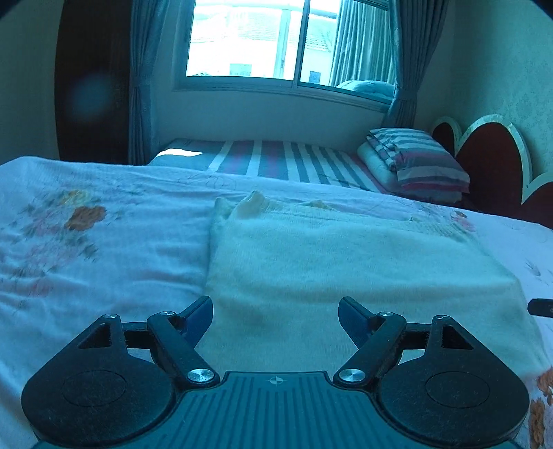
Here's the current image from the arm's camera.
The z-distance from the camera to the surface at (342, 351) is 171 mm.
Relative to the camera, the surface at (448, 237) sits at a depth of 326 mm.
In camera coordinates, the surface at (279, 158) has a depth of 1481 mm.
